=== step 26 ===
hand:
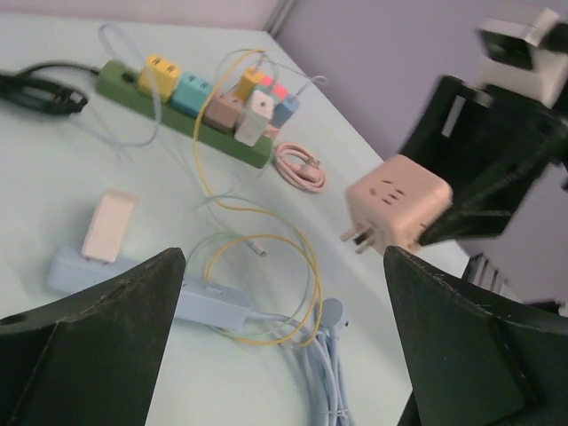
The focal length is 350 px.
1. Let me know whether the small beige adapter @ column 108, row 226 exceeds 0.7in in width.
yep
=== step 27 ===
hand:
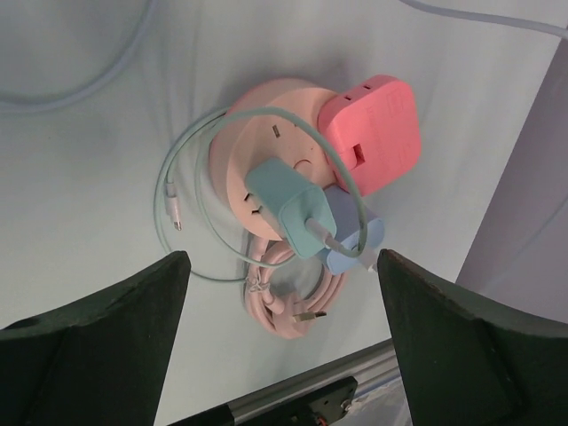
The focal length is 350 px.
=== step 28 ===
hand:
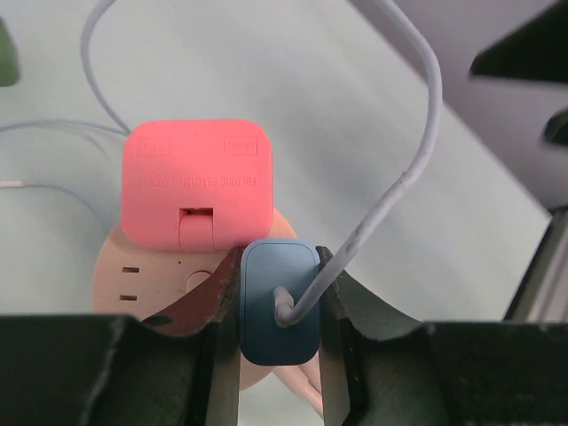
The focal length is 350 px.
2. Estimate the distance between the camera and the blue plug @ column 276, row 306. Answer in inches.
4.2
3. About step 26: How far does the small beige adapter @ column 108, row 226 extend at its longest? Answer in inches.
2.5
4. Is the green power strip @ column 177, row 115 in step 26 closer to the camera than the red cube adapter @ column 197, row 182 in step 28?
nope
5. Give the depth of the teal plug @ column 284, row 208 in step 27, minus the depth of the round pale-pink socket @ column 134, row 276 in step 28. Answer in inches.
0.9
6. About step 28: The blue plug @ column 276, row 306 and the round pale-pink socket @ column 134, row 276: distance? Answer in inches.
2.8
